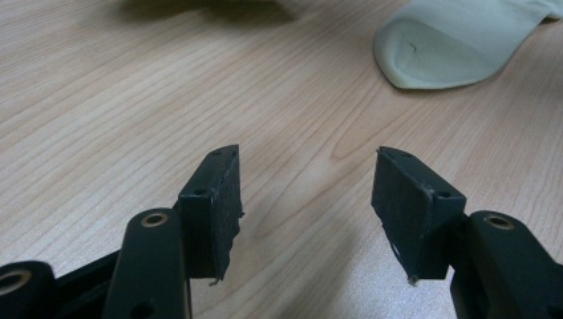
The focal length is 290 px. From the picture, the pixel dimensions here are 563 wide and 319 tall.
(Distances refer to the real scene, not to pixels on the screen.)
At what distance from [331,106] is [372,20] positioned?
0.090 meters

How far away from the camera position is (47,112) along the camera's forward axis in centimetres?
13.5

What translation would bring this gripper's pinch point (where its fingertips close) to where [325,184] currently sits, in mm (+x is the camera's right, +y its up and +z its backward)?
(10, -3, -12)

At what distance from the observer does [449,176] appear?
0.434 feet

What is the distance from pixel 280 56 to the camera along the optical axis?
0.169m

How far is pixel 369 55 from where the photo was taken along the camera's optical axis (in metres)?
0.176

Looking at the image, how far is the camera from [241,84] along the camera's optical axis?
15.4cm

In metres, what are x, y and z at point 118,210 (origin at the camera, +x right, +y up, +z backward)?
(-0.064, -0.020, -0.112)

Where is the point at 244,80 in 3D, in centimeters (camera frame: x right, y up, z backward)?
(-2.0, 4.3, -15.6)

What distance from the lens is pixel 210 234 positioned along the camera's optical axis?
0.226 feet

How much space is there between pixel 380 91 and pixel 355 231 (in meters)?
0.085

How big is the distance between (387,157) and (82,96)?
14.5 centimetres

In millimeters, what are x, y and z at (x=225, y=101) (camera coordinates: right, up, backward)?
(-29, 30, -147)

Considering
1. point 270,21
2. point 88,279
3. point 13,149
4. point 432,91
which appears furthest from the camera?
point 270,21

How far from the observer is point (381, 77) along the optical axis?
0.543ft

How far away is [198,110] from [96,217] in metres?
0.064

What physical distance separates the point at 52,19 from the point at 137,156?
122 millimetres

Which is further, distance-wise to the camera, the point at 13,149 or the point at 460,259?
the point at 13,149

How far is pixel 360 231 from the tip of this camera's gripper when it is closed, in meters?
0.030

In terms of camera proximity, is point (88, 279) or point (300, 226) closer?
point (88, 279)

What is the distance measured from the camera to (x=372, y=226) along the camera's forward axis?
0.116 m

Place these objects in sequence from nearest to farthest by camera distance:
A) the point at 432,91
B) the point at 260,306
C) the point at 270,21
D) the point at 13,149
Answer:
1. the point at 260,306
2. the point at 13,149
3. the point at 432,91
4. the point at 270,21

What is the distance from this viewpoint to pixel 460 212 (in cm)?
6.8

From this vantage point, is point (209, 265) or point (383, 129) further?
point (383, 129)

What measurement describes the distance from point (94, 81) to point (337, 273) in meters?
0.149

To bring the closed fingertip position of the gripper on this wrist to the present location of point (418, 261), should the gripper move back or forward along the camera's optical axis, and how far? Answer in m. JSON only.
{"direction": "back", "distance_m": 0.041}

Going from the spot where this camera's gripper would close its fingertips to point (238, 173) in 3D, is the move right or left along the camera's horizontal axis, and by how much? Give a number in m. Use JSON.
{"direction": "left", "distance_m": 0.024}
